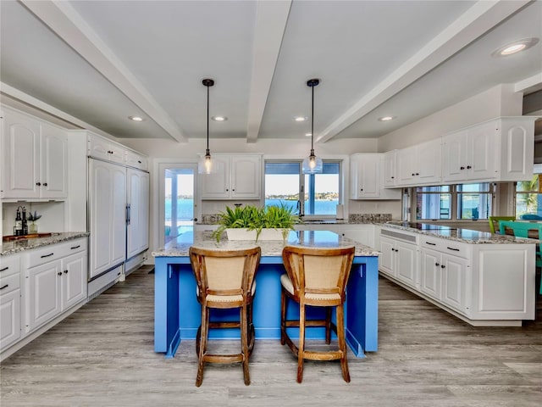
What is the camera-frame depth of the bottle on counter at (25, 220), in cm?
278.3
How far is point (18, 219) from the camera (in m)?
2.744
